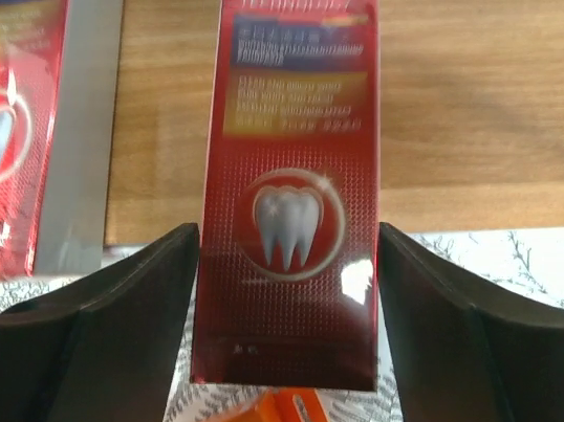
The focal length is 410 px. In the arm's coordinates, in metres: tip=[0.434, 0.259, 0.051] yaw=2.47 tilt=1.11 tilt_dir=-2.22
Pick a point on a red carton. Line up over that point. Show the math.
Red carton: pixel (286, 306)
Going straight down, the gripper lands at: (284, 233)
Gap right in the picture: about 0.002 m
Gap up in the picture: about -0.024 m
Picture right, in the arm's axes = (cos(yaw), sin(yaw)) = (cos(2.47), sin(2.47)) = (-0.783, 0.622)
Picture up, in the arm's axes = (-sin(yaw), cos(yaw)) = (-0.622, -0.783)
Move = gap right * picture right + gap up * picture up = 0.002 * (-0.783, 0.622) + (-0.024) * (-0.622, -0.783) = (0.013, 0.020) m
New position = tip + move = (0.434, 0.259) + (0.013, 0.020) = (0.447, 0.279) m
Length of the move = sqrt(0.013^2 + 0.020^2) = 0.024 m
Already lined up (within 0.02 m)? 0.024 >= 0.02, so no
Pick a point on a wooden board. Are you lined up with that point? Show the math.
Wooden board: pixel (501, 14)
Going straight down, the gripper lands at: (284, 233)
Gap right in the picture: about 0.096 m
Gap up in the picture: about 0.099 m
Picture right, in the arm's axes = (cos(yaw), sin(yaw)) = (cos(2.47), sin(2.47)) = (-0.783, 0.622)
Picture up, in the arm's axes = (-sin(yaw), cos(yaw)) = (-0.622, -0.783)
Move = gap right * picture right + gap up * picture up = 0.096 * (-0.783, 0.622) + 0.099 * (-0.622, -0.783) = (-0.137, -0.018) m
New position = tip + move = (0.434, 0.259) + (-0.137, -0.018) = (0.297, 0.241) m
Length of the move = sqrt((-0.137)^2 + (-0.018)^2) = 0.138 m
Lined up (within 0.02 m)? 0.138 >= 0.02, so no
